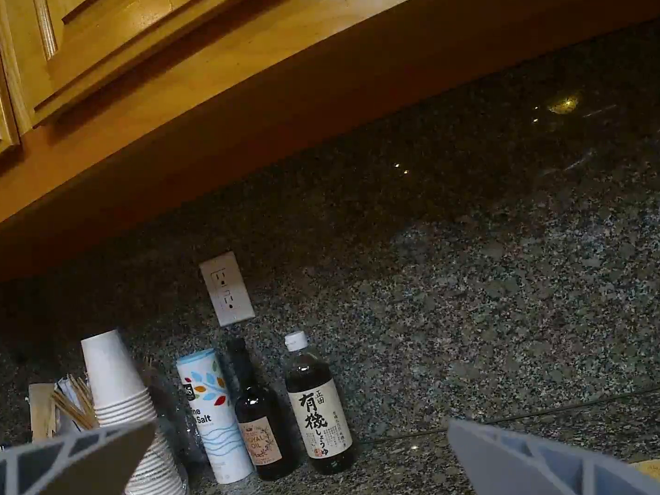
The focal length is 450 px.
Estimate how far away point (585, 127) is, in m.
0.519
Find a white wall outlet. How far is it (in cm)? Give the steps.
Pixel: (223, 279)
Endpoints: (215, 257), (238, 321)
Apparent span = sqrt((238 - 215)^2 + (321 - 257)^2) = 68 px
Actual span: about 11.0 cm
Depth = focal length * actual span / apparent span = 450 * 11.0 / 68 = 72.8 cm
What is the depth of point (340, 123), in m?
0.581
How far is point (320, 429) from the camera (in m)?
0.619
